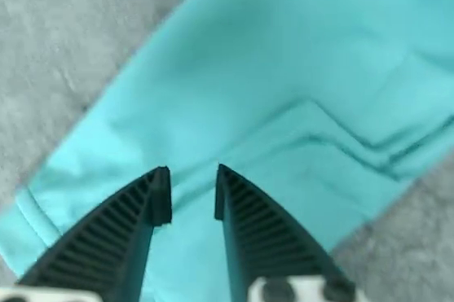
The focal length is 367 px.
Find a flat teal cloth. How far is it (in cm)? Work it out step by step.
Location: (283, 44)
Opposite edges: (157, 29), (370, 220)
Span in the image = √((370 - 157)² + (220 - 29)²) = 286 px
Physical span ≈ 14.9 cm
Distance = focal length · physical span / span in the image = 367 · 14.9 / 286 = 19.1 cm
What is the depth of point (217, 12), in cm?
19.5
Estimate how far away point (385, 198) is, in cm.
19.0
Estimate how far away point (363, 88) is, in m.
0.188
